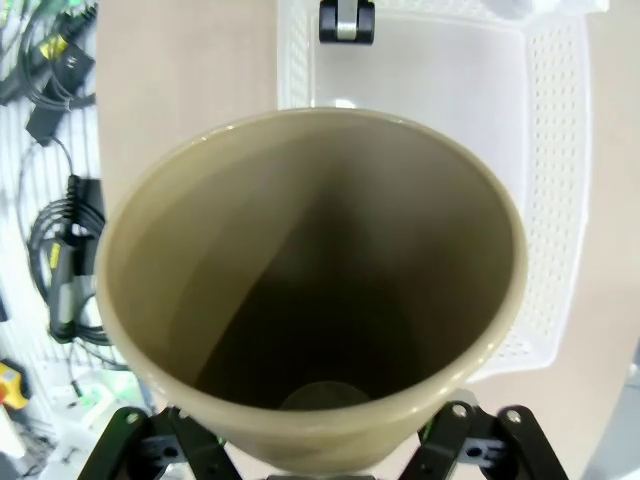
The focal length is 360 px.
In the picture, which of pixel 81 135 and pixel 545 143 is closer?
pixel 545 143

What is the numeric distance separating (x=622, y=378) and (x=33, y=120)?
0.896m

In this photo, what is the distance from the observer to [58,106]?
36.8 centimetres

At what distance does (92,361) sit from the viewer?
1.672ft

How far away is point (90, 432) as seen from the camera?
432mm

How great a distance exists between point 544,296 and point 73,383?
659 millimetres

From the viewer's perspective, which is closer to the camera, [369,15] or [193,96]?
[369,15]

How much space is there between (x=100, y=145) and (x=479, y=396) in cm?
44.8

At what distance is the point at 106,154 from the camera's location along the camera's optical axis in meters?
0.280

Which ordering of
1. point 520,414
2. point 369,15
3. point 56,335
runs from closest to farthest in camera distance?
point 520,414
point 369,15
point 56,335

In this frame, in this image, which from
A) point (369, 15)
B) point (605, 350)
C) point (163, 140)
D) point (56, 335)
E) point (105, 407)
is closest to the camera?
point (369, 15)

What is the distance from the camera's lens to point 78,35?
35.6 cm

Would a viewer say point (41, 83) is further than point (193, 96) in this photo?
Yes

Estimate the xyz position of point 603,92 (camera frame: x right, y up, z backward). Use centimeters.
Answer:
(27.0, 15.4, -24.8)

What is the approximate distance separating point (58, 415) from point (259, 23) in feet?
2.128

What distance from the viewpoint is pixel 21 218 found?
0.446 m

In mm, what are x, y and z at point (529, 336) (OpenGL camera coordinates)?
(180, -72, -274)

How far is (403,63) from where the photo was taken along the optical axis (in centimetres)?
25.5

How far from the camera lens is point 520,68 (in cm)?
25.0

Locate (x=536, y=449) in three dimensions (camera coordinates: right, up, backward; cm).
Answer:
(5.6, -5.1, -7.3)

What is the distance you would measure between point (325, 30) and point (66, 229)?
43.7 centimetres

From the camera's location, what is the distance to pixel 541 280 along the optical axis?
262 millimetres

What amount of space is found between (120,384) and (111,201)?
37.6 cm
